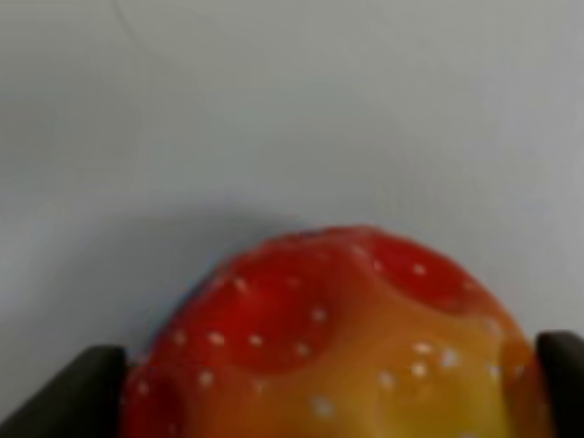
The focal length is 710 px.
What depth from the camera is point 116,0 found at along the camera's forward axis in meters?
0.135

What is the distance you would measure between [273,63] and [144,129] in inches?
1.09

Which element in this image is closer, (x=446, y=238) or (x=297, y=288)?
(x=297, y=288)

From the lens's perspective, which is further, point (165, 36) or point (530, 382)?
point (165, 36)

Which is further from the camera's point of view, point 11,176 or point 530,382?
point 11,176

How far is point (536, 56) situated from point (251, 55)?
56 mm

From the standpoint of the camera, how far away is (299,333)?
8.5 cm

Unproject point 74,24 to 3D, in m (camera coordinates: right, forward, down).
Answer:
(-0.041, 0.135, -0.037)

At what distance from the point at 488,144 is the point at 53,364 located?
93 mm

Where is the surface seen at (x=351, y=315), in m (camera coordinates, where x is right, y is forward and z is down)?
(0.007, 0.085, 0.012)

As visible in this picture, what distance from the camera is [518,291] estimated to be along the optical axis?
14.0cm

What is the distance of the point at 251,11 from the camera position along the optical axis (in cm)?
13.7

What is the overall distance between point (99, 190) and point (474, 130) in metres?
0.073

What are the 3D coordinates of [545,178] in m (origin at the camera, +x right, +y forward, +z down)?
(0.050, 0.140, -0.008)

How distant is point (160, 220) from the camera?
136mm

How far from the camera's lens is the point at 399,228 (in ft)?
0.455

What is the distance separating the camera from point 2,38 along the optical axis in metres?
0.134

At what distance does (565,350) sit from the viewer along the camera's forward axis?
0.110 meters

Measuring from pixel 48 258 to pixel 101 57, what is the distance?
0.039 m

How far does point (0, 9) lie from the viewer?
5.27 inches

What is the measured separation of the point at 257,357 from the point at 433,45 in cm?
8.1
